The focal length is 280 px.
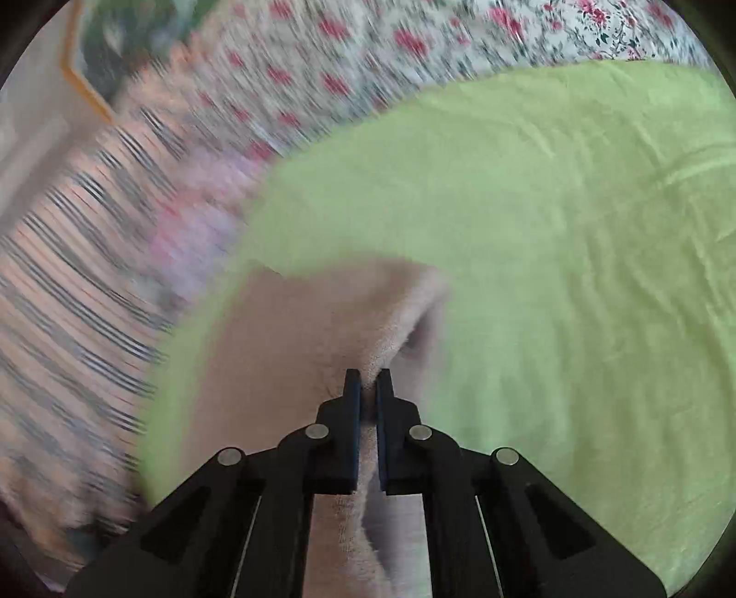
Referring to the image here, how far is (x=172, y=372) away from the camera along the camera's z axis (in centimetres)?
41.9

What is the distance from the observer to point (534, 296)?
17.2cm

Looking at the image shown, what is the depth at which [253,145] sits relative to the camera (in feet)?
1.80

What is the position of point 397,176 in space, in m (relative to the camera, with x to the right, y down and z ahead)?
(0.040, -0.158, 0.324)

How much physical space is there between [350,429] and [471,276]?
16.9 cm

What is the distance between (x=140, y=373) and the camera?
44.1 centimetres

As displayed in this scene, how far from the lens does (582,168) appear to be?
0.19m

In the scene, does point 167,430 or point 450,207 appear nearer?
point 450,207

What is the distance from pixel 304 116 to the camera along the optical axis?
1.484 feet

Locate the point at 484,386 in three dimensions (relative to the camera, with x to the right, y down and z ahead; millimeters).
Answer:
(74, 51, 161)

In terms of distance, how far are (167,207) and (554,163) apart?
0.73 metres

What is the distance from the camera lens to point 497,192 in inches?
9.34

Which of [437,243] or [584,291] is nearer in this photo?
[584,291]

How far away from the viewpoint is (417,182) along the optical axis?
11.82 inches

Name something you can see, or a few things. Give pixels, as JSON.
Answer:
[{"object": "garment", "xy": [294, 349]}]

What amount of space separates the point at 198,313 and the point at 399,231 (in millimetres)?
419

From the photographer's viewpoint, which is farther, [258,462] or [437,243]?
[437,243]

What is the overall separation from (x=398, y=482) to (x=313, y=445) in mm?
25
